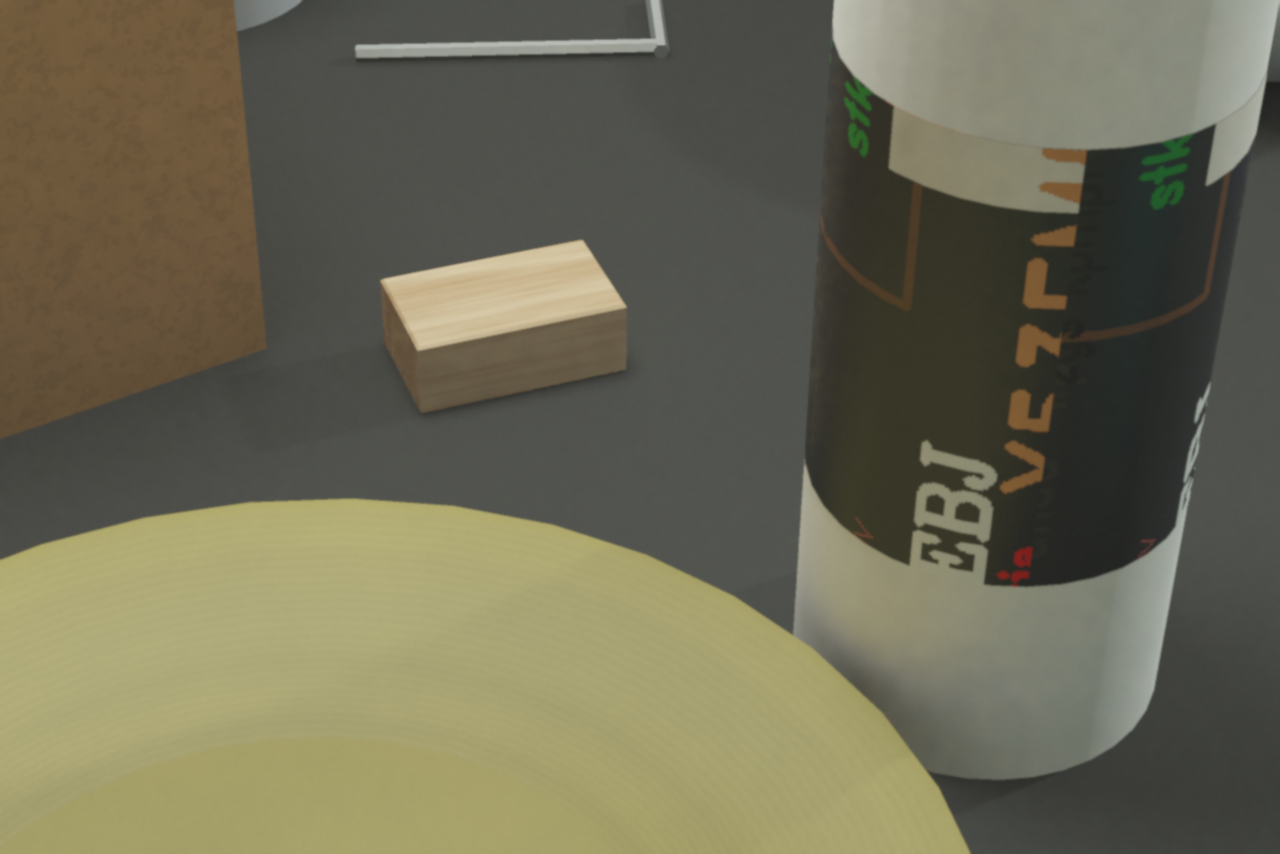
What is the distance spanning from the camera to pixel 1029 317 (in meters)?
0.348

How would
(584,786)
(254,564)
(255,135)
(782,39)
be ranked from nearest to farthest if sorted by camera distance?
(584,786)
(254,564)
(255,135)
(782,39)

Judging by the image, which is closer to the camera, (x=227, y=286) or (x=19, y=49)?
(x=19, y=49)

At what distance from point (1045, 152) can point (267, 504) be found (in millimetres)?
156

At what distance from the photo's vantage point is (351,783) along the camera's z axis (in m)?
0.394

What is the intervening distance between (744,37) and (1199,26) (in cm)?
27.3

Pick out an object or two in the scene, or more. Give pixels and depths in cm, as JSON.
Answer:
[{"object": "block", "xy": [503, 325], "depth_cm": 47.2}]

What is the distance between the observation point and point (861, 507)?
38.2 centimetres

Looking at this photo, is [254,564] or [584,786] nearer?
[584,786]

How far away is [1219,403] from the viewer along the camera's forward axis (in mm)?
481

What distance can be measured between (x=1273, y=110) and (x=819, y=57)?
10.2 cm

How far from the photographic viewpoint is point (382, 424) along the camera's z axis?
0.473 m

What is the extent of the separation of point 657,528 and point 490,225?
10.3cm

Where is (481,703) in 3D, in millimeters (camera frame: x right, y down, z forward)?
(-25, 44, 403)

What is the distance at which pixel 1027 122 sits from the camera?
0.331m

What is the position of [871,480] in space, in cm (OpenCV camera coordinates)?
(3.4, 0.8, 37.8)

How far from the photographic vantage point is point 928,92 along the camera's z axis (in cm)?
33.5

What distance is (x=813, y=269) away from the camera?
0.516 m
